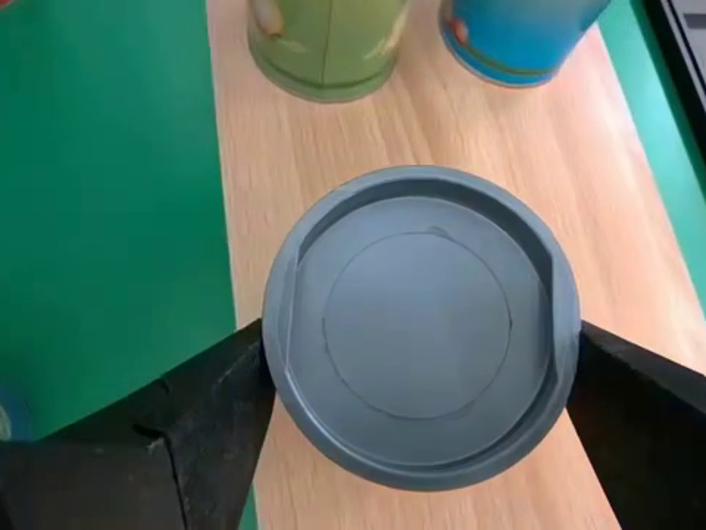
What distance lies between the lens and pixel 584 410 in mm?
91

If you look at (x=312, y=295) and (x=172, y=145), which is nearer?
(x=312, y=295)

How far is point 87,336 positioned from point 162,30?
0.228 metres

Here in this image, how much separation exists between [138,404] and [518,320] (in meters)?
0.071

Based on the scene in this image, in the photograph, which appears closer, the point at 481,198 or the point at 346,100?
the point at 481,198

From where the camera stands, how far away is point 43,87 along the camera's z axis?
0.338 meters

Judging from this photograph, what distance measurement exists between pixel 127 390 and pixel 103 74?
0.724 ft

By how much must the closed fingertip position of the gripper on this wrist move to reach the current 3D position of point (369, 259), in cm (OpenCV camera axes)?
(-1.4, -1.9, -0.9)

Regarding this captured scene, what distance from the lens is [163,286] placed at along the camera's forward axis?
31.3 cm

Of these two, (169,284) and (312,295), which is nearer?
(312,295)

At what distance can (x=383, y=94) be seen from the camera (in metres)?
0.206

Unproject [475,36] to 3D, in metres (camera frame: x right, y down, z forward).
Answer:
(0.053, -0.098, 0.200)

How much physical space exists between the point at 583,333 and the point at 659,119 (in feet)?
1.342

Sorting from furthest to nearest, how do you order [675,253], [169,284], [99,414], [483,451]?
[169,284] → [675,253] → [483,451] → [99,414]

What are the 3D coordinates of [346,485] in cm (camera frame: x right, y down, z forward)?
(-0.2, 7.3, 15.9)

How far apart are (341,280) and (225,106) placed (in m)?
0.128

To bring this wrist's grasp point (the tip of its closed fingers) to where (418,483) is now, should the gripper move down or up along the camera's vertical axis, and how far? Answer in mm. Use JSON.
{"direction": "down", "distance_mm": 22}

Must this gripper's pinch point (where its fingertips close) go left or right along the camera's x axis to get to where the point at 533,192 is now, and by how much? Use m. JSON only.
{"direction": "right", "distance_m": 0.061}

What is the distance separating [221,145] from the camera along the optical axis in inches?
7.49

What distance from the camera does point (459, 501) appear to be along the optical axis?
0.533ft

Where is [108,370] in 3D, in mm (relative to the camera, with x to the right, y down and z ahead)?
(-146, 63, 295)

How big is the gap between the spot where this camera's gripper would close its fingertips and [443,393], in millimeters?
17

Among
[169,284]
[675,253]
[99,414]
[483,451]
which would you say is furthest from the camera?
[169,284]

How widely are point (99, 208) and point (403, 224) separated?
0.282 meters

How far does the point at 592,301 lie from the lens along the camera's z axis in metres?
0.191

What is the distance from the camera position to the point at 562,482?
169 mm

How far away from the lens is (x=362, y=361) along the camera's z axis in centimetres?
9.4
